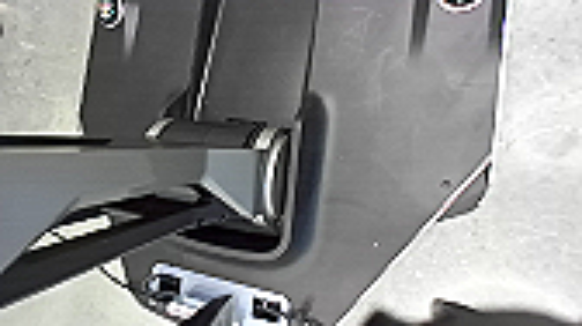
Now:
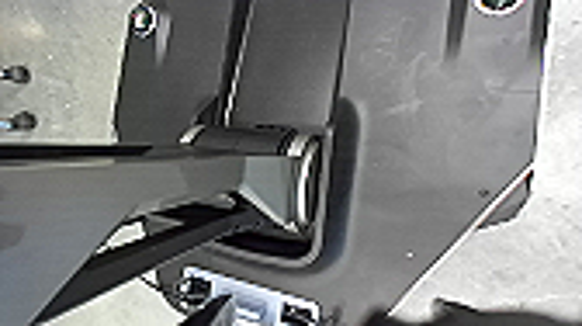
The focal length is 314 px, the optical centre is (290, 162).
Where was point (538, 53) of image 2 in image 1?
[496, 49]
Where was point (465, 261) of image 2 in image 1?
[434, 253]
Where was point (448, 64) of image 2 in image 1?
[413, 58]
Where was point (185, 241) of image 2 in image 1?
[141, 234]
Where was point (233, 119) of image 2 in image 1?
[204, 112]
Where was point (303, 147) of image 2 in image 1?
[271, 140]
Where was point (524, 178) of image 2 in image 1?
[483, 169]
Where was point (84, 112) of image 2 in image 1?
[51, 108]
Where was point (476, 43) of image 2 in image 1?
[438, 38]
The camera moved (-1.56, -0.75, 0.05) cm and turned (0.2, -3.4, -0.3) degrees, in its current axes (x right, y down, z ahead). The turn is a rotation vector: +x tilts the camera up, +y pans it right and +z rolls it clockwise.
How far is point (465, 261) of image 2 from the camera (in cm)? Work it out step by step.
Same point in image 1: (434, 253)
Lens distortion: small
Corrected for the turn = (434, 253) rotated by (-0.2, 3.4, 0.3) degrees = (457, 258)
Shift in x = 457 - 465 = -8 px, too small to triangulate
Depth ≈ 62.2 cm
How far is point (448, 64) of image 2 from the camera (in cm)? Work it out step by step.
Same point in image 1: (413, 58)
Lens distortion: small
Corrected for the turn = (413, 58) rotated by (-0.2, 3.4, 0.3) degrees = (435, 57)
Shift in x = 435 - 448 = -13 px
Pixels from centre = 435 - 290 = 145 px
Depth = (focal length · move right - pixels from centre · move ahead) / shift = (314 · (-1.56) - 145 · 0.05) / (-13) = (-489.84 - 7.25) / (-13) = -497.09 / (-13) = 38.2 cm
